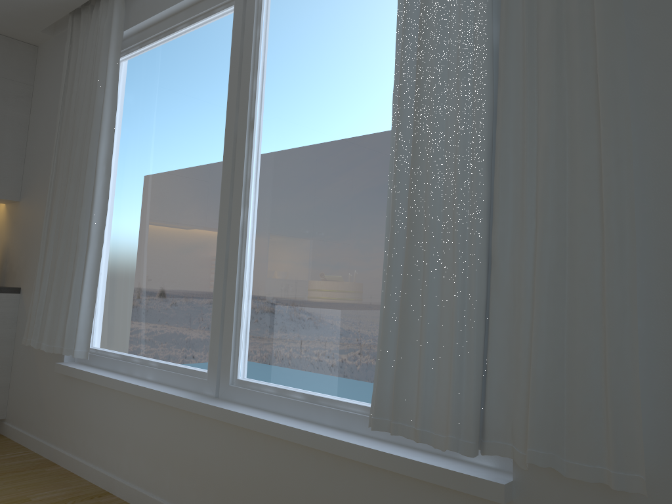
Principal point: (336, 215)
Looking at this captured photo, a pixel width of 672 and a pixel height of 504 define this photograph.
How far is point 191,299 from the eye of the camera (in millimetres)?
2759

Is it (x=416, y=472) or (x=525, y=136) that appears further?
(x=416, y=472)

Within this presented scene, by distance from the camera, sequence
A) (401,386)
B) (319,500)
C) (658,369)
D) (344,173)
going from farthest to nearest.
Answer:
1. (344,173)
2. (319,500)
3. (401,386)
4. (658,369)

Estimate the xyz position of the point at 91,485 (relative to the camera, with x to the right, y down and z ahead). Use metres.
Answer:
(-1.22, 1.36, 2.91)

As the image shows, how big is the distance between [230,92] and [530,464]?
78.0 inches

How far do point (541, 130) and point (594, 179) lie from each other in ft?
0.62

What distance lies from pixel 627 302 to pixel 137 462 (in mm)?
2318

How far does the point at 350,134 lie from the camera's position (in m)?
2.22

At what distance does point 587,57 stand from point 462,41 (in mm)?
362

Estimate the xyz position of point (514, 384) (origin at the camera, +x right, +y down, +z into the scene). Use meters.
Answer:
(0.46, 0.43, 1.48)

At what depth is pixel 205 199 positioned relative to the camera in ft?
9.15

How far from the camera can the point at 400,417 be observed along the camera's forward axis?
1.65 meters

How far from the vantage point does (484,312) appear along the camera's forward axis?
1.55m

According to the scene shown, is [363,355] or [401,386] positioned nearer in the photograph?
[401,386]

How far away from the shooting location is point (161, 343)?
2.88m

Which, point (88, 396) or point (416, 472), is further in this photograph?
point (88, 396)

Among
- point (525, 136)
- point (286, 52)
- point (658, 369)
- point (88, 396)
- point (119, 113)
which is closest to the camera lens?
point (658, 369)

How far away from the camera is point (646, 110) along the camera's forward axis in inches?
56.6

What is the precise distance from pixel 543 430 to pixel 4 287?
11.9ft

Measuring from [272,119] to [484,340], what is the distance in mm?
1404

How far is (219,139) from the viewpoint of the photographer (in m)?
2.77

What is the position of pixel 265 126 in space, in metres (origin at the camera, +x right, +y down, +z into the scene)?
(-0.31, -0.39, 2.56)

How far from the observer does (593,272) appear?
4.62 feet
